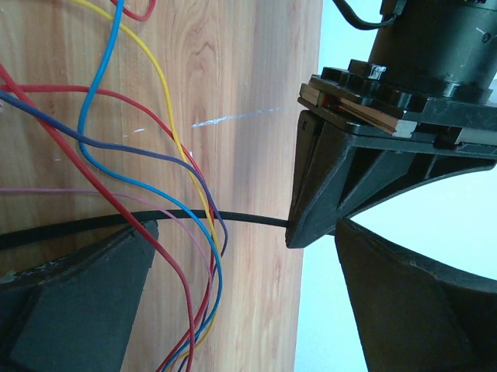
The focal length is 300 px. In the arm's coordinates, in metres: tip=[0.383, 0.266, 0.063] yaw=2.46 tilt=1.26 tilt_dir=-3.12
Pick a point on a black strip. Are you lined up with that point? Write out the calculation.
Black strip: pixel (14, 239)
Where the gripper would land, going straight down: (168, 214)
Error right in the image ≈ -0.075 m
Error up in the image ≈ 0.013 m, ignoring height (the point only appears below the landing spot because of the viewpoint)
Image right, in the arm's axes = (cos(yaw), sin(yaw)) = (cos(2.46), sin(2.46)) = (-0.777, 0.630)
Image up, in the arm's axes = (-sin(yaw), cos(yaw)) = (-0.630, -0.777)
Move = error right × image right + error up × image up = -0.075 × (-0.777, 0.630) + 0.013 × (-0.630, -0.777) = (0.050, -0.057) m
Target = tip + move = (0.383, 0.266) + (0.050, -0.057) = (0.433, 0.209) m
Distance to move = √(0.050² + (-0.057)²) = 0.076 m
Lined up (within 0.02 m)? 0.076 ≥ 0.02, so no
